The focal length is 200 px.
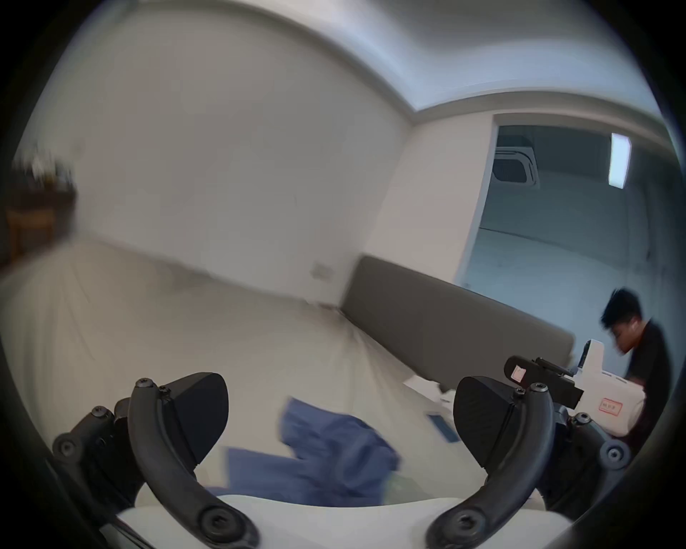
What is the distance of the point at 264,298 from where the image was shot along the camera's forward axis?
124.0cm

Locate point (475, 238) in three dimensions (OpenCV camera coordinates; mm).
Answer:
(788, -220, 1041)

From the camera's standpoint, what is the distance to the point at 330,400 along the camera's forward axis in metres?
0.580

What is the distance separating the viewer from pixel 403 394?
0.759 metres

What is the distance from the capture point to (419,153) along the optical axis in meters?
1.444

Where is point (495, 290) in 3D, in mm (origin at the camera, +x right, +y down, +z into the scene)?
(3756, 357, 4126)

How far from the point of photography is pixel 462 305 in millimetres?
848

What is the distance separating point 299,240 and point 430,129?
150.9cm

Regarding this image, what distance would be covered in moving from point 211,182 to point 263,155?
1.205 feet

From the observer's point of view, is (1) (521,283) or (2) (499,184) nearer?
(1) (521,283)

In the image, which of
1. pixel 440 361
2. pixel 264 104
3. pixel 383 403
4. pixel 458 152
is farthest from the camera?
pixel 458 152

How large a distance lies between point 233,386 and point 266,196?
3.613 ft

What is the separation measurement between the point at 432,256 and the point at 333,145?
104.0cm

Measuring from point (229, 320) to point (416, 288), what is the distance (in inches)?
38.02

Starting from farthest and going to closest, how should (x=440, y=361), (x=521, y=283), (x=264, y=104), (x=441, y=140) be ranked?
(x=521, y=283) → (x=441, y=140) → (x=264, y=104) → (x=440, y=361)

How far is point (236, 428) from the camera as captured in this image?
0.332m

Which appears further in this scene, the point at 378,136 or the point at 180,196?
the point at 378,136

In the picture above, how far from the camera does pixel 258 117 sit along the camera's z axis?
3.165ft

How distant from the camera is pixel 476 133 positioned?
1.027 m

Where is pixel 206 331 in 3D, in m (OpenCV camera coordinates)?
(-0.506, 0.208, 0.623)

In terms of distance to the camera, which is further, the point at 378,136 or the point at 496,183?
the point at 496,183

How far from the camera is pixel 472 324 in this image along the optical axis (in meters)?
0.784

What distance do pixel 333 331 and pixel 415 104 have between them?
2027mm
